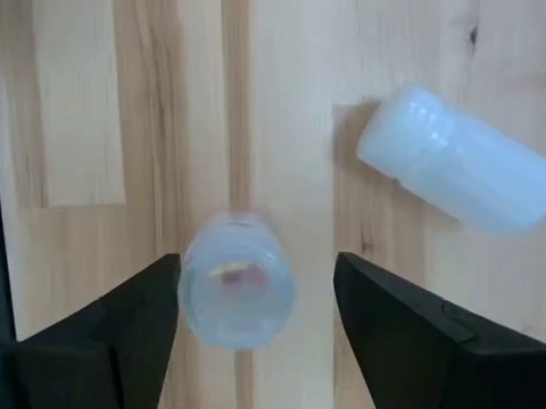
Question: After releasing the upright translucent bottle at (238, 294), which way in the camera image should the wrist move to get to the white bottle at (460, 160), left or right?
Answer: right

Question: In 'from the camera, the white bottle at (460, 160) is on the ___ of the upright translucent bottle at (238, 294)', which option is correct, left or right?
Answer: right

